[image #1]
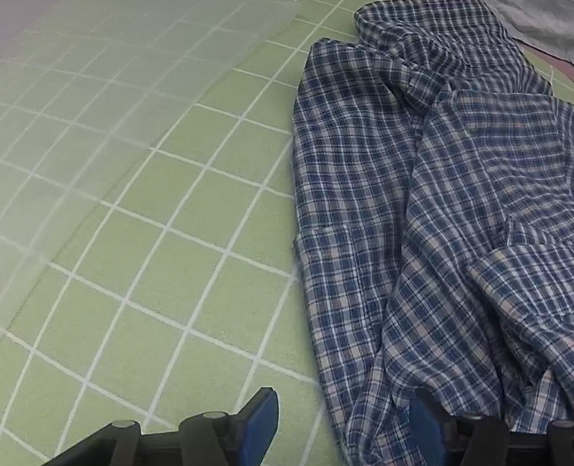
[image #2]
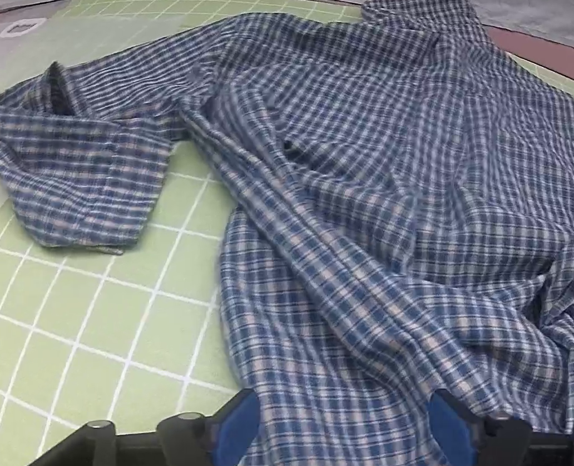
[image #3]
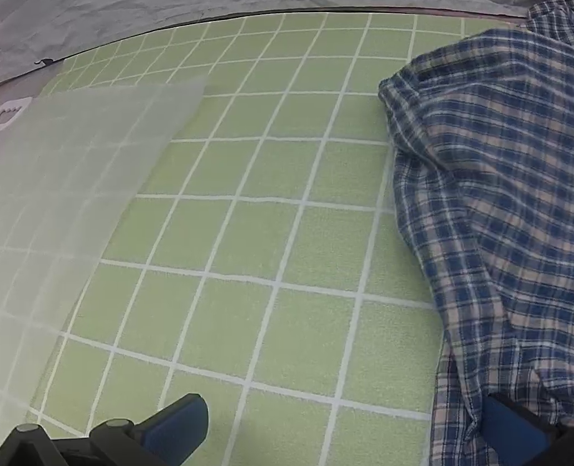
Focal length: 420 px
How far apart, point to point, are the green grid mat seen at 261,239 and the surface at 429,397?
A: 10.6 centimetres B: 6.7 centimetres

A: 10.6 centimetres

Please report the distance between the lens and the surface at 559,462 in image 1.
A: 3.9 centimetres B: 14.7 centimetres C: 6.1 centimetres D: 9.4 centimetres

C: 6.1 centimetres

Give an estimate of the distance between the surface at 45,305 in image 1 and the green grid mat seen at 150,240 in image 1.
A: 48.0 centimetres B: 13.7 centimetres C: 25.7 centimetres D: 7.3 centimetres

D: 7.3 centimetres

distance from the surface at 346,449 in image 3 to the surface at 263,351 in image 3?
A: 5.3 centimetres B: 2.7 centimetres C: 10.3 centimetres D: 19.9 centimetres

A: 5.3 centimetres

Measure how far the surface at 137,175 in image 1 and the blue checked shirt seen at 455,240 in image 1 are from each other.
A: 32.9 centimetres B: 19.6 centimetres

B: 19.6 centimetres

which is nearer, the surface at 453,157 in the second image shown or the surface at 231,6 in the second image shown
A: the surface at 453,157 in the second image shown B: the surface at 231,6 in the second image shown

A: the surface at 453,157 in the second image shown

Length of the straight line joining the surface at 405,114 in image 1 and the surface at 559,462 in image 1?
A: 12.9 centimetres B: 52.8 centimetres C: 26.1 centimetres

C: 26.1 centimetres

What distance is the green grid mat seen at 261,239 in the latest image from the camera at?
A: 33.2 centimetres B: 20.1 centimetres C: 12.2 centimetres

B: 20.1 centimetres

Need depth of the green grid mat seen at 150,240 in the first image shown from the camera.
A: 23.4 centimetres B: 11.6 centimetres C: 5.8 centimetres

A: 23.4 centimetres

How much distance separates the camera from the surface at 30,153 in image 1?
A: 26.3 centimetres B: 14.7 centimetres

A: 26.3 centimetres

